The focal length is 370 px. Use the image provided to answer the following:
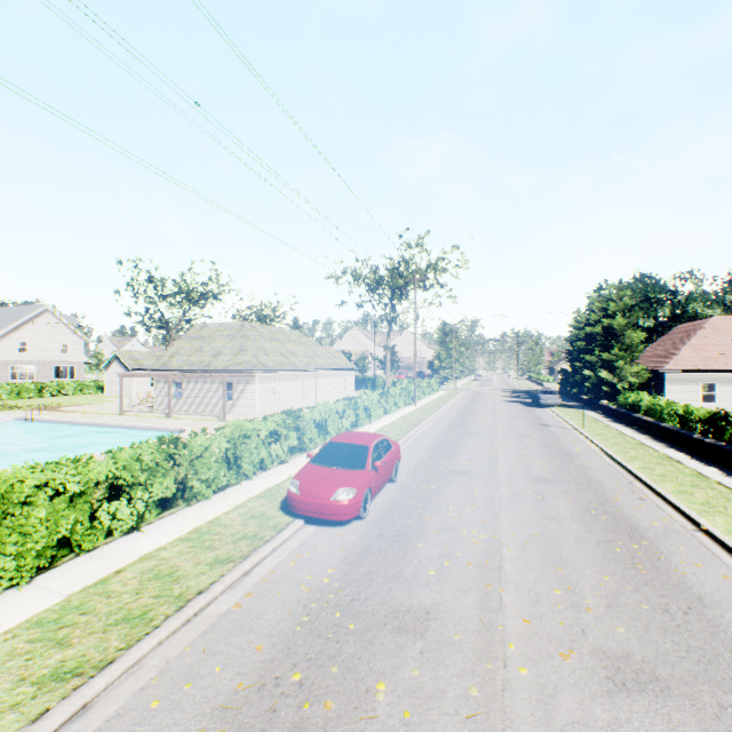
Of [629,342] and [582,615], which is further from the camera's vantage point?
[629,342]

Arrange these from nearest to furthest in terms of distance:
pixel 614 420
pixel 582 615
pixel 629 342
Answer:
pixel 582 615, pixel 614 420, pixel 629 342

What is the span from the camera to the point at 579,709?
3.98m

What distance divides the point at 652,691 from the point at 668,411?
21935mm

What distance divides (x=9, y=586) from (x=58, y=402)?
41.3 metres

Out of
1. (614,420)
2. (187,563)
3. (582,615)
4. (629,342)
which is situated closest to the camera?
(582,615)

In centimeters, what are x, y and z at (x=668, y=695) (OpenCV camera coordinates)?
(343, 374, 415)

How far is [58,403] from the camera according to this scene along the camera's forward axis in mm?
36906

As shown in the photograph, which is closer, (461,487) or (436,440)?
(461,487)

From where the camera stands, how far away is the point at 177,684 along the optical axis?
4320 millimetres

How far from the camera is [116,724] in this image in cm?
384

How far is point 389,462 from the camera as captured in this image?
11.0 m

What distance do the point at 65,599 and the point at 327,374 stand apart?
33.5m

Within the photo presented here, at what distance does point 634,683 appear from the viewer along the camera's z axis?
4.31 meters

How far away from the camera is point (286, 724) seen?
12.6ft

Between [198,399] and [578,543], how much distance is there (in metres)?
28.1

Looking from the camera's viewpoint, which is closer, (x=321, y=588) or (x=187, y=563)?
(x=321, y=588)

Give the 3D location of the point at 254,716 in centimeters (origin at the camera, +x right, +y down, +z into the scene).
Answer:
(-119, 375, 392)

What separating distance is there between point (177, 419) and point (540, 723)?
26791 mm

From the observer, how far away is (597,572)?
6.64m

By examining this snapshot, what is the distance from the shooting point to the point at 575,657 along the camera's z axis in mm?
4707

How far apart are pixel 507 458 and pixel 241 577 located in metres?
11.5

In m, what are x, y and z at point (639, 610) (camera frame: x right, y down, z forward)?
(4.20, 3.75, 5.62)
